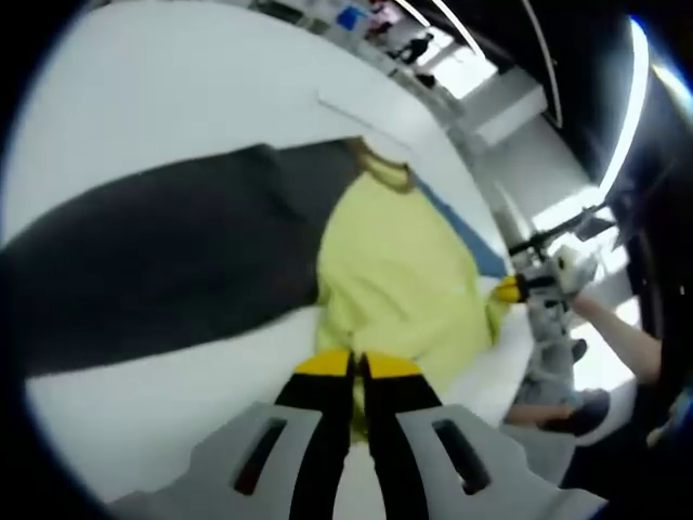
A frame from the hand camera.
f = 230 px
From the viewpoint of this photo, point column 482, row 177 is 4143 mm away.
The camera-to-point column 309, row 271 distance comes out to 161 mm.
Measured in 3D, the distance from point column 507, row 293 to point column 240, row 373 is 378 mm.
